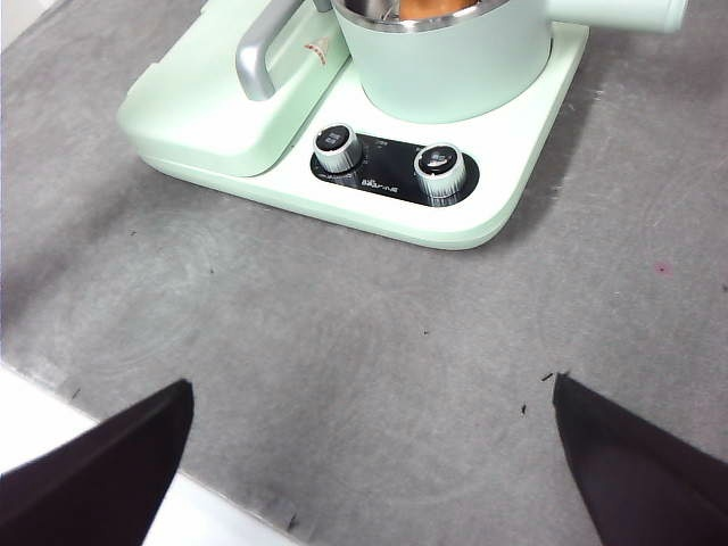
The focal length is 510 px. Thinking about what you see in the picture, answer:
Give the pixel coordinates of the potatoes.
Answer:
(427, 10)

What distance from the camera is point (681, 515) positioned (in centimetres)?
7.9

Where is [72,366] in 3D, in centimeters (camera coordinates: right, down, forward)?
(-25.2, 8.0, 43.1)

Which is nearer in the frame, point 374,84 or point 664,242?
point 664,242

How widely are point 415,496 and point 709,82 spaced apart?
388mm

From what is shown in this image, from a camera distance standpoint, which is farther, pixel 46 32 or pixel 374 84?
pixel 46 32

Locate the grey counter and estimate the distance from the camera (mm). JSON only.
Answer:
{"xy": [375, 342], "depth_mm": 369}

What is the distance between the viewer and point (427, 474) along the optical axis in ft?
1.034

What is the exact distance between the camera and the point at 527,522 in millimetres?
289

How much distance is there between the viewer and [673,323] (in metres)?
0.323

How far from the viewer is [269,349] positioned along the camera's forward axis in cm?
39.0

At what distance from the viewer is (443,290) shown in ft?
1.237

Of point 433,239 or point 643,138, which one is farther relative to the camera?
point 643,138

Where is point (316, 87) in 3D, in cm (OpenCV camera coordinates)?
(-4.7, -15.3, 42.5)

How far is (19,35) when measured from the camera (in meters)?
0.791

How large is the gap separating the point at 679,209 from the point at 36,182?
0.633 m

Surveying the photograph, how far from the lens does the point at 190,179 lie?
0.463 m

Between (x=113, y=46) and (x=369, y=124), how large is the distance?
0.487 m

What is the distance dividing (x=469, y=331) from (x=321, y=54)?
0.841 ft
